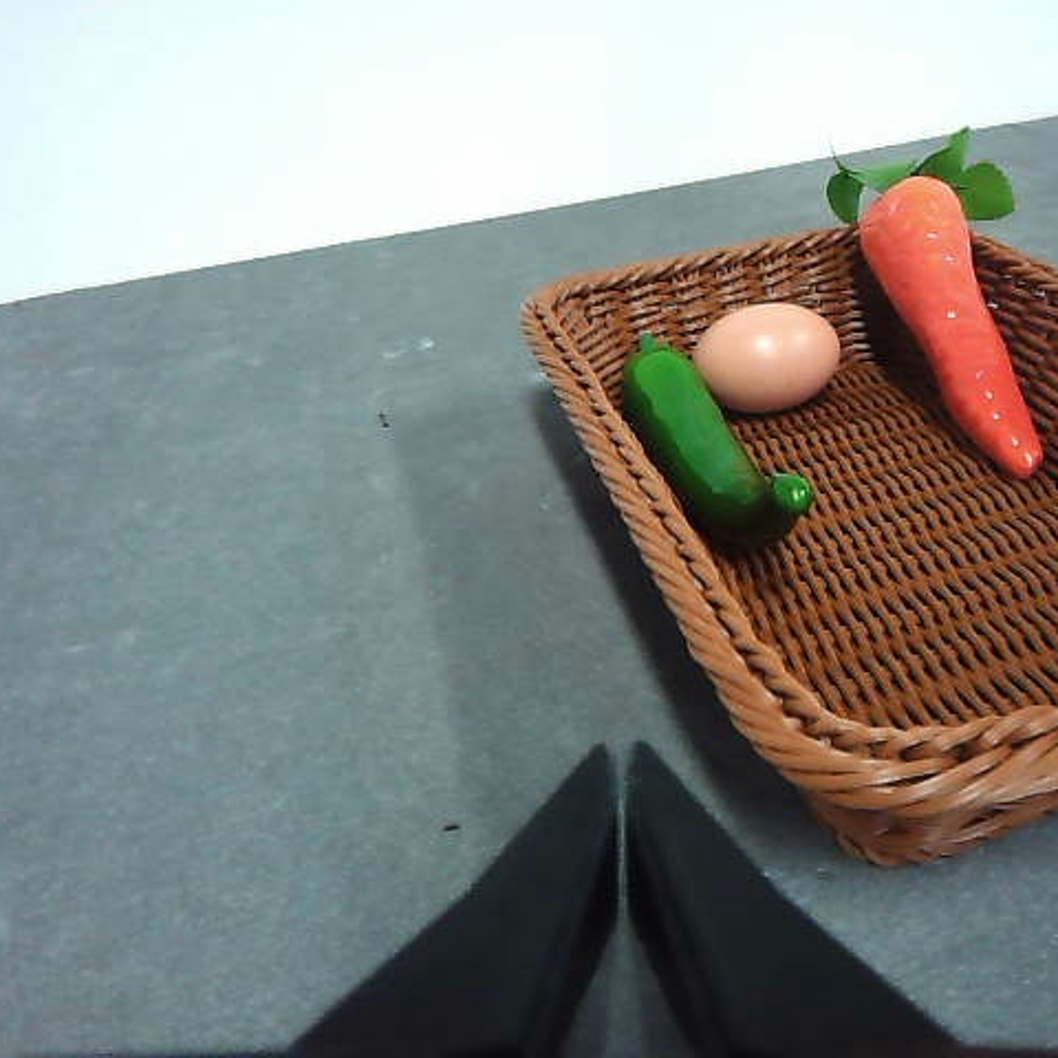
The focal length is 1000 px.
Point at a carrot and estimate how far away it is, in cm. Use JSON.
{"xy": [957, 307], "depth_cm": 37.8}
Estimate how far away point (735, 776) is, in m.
0.273
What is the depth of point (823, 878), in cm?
24.5
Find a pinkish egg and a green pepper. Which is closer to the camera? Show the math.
Pinkish egg: at (765, 358), depth ≈ 39.0 cm
Green pepper: at (706, 439), depth ≈ 35.0 cm
Compare the depths: 35.0 < 39.0
Closer to the camera: green pepper
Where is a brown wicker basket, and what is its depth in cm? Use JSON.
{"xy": [1003, 664], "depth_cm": 28.4}
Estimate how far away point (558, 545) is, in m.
0.372
